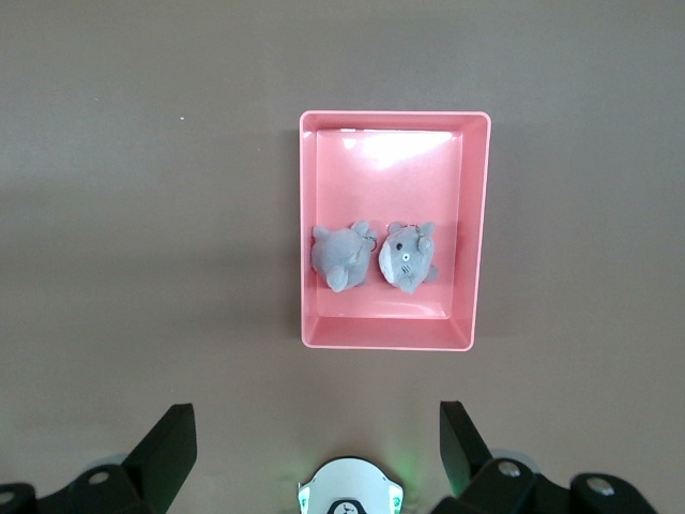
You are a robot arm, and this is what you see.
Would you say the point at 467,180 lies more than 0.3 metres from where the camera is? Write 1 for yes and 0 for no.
1

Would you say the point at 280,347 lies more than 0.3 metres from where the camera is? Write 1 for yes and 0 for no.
1

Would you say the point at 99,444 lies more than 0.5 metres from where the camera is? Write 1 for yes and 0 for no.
1

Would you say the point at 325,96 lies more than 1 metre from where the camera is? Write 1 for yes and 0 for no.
0

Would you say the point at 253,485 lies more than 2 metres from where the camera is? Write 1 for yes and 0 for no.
0

